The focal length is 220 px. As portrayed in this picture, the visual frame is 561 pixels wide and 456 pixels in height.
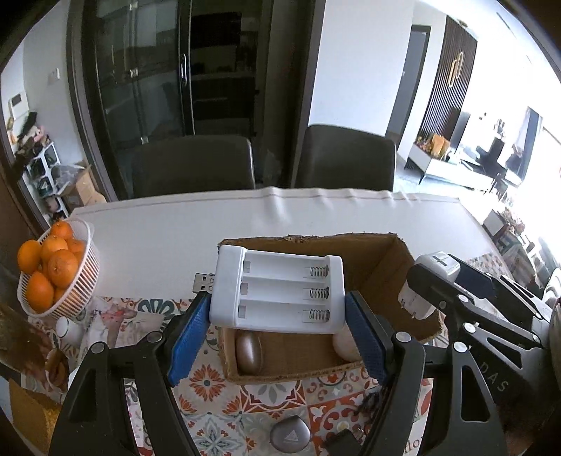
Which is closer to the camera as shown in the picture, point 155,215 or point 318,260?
point 318,260

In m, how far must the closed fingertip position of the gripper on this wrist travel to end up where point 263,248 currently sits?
0.116

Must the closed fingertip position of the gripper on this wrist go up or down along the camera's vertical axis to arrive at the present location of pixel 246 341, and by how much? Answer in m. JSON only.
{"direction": "down", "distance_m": 0.098}

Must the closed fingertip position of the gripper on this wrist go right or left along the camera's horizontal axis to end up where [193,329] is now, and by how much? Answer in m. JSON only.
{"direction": "left", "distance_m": 0.037}

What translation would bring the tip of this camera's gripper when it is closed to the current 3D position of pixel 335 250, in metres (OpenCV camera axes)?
(0.072, -0.020, 0.135)

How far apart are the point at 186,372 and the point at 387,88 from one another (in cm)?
160.1

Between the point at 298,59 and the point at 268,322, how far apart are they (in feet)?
4.741

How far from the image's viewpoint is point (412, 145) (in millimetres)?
2144

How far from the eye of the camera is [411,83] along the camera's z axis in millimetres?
2196

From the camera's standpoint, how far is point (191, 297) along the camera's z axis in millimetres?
341

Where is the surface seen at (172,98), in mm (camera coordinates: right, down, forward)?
(-654, -864, 1007)

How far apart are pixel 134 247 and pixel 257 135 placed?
1321 millimetres

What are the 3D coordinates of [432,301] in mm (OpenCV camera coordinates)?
(93, 38, 102)

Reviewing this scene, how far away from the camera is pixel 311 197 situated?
21.56 inches

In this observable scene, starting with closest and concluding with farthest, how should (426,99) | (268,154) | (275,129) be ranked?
(275,129) → (268,154) → (426,99)

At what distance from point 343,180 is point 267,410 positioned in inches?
28.39

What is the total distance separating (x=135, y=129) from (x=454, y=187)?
144.76 inches

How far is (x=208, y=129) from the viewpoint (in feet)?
8.120

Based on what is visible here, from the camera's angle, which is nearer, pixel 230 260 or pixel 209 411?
pixel 230 260

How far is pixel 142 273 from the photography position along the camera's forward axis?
35.8 centimetres

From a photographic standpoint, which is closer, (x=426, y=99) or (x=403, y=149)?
(x=426, y=99)

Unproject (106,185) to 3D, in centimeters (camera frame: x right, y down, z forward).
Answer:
(-133.7, -41.1, 124.2)

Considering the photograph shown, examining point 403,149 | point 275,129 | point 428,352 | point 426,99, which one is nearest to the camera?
point 428,352

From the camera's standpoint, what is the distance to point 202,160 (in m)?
0.527

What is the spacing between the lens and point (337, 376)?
27.0cm

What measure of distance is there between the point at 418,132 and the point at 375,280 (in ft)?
8.966

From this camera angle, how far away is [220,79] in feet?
7.522
